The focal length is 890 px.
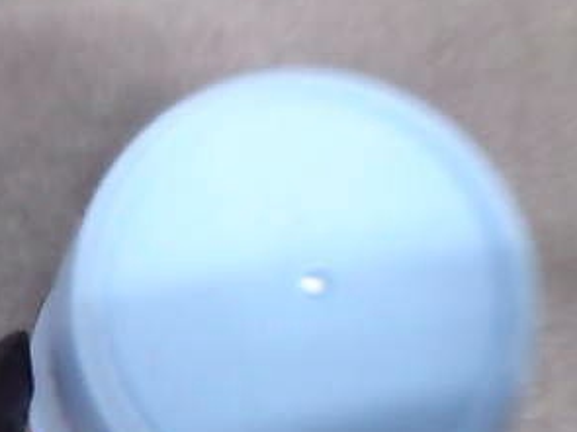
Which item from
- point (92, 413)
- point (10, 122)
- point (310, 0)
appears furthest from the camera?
point (310, 0)

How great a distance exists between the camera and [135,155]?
11.0 centimetres

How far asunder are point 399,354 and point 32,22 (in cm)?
15.8

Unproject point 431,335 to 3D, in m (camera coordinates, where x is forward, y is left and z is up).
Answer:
(0.110, -0.018, -0.015)

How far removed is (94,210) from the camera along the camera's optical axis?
109 mm

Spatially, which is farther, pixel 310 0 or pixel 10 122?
pixel 310 0

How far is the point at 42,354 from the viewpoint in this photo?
0.442ft

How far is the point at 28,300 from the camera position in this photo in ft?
0.693

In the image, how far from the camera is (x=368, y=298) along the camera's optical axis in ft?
0.359

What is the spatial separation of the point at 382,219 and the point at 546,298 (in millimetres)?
132

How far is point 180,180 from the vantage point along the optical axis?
11.0cm

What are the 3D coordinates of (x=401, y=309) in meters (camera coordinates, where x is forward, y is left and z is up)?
(0.110, -0.014, -0.012)

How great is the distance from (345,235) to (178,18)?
0.458 ft

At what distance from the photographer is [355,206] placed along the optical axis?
11.3 cm

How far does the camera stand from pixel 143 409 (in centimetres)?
10.3

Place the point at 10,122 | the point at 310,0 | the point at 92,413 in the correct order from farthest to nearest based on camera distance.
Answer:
1. the point at 310,0
2. the point at 10,122
3. the point at 92,413

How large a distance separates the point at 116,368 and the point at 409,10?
0.558 feet

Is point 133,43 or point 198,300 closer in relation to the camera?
point 198,300

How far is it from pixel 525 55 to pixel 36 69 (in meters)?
0.133

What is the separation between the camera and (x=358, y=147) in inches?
4.55

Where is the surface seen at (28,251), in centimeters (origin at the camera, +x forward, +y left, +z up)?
(21.4, 6.0, -0.8)
